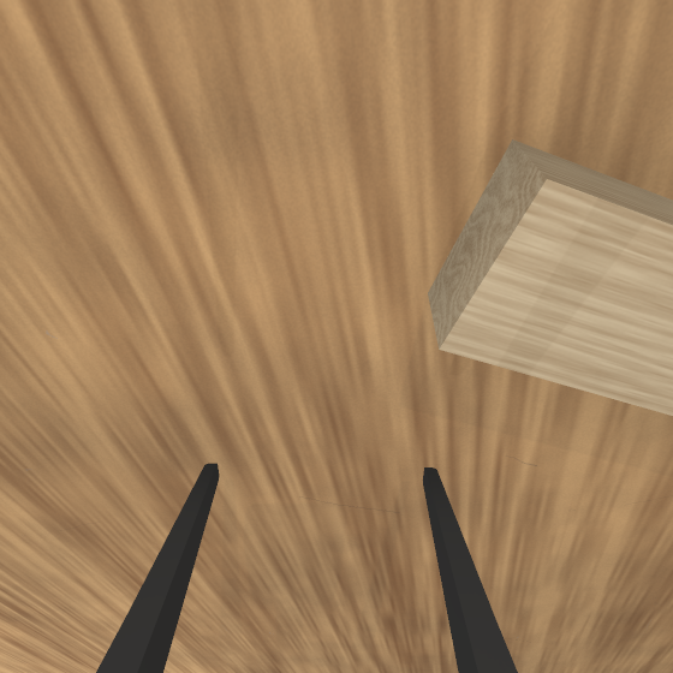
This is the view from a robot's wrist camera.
What is the Euclidean distance between the surface at [258, 501] and the surface at [422, 558]? (in mm) Leave out the unit.
=> 91
What is the Euclidean distance between the surface at [273, 255] and the surface at [7, 237]? (in mm) Leave out the unit.
=> 72
What is the Euclidean distance between the surface at [299, 349] and the surface at [561, 545]? (in mm) Leave out the unit.
=> 168
Going by depth from the camera, is the surface at [200, 326] the nearer one relative to the surface at [561, 545]? Write 1 for yes and 0 for no.
=> 1
What's the distance from my viewpoint to the surface at [273, 255]? (in mm) Leave out the unit.
=> 120
Estimate the camera's range to the surface at [299, 349]. (in mm) Leave out the unit.
=> 141
